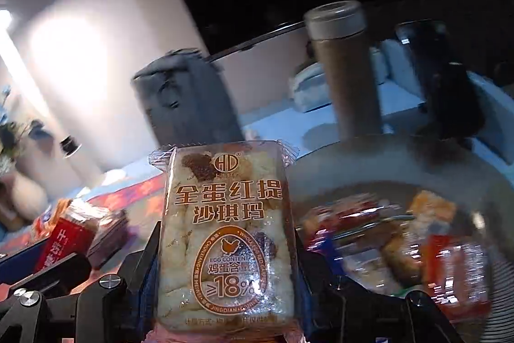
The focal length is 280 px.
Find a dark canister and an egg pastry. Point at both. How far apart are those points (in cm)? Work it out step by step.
Dark canister: at (178, 98), depth: about 25.2 cm
Egg pastry: at (224, 239), depth: about 9.5 cm
Difference in the image plane: about 9.2 cm
Depth difference = 25.2 - 9.5 = 15.7 cm
Total distance = sqrt(difference in the image plane^2 + depth difference^2) = sqrt(9.2^2 + 15.7^2) = 18.2 cm
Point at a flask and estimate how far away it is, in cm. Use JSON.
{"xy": [344, 71], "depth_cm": 28.9}
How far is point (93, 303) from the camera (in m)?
0.064
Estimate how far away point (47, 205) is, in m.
0.628
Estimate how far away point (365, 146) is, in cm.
28.5
